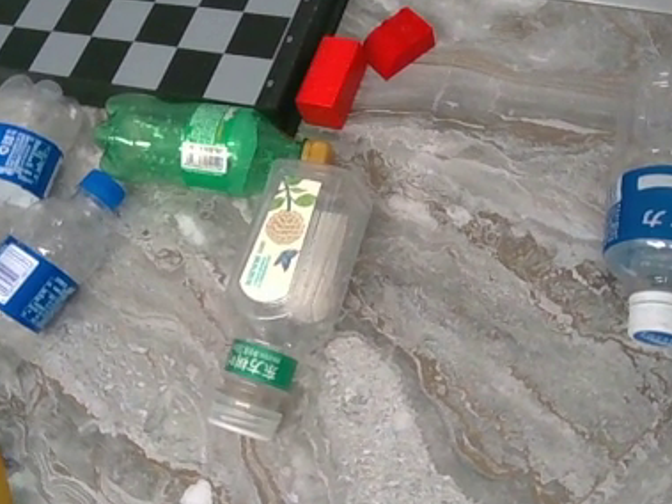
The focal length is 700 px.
Does the white cap at column 660, row 316 fall inside the left half of the frame?
No
With 12 o'clock as straight ahead, which is closer to the direction of the white cap at column 660, row 316 for a viewer at the camera looking where it looks: 9 o'clock or 3 o'clock?
3 o'clock
